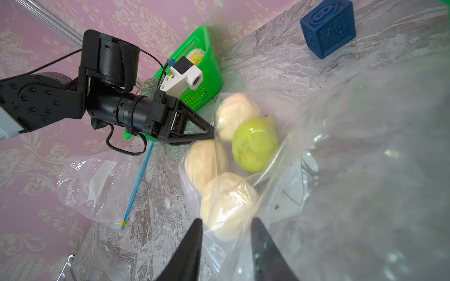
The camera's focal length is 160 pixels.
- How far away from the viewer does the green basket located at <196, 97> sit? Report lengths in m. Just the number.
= 0.43
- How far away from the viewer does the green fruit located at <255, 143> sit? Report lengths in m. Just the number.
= 0.21
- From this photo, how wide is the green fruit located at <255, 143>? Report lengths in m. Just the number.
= 0.07
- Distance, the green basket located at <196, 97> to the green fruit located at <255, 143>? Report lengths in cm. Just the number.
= 27
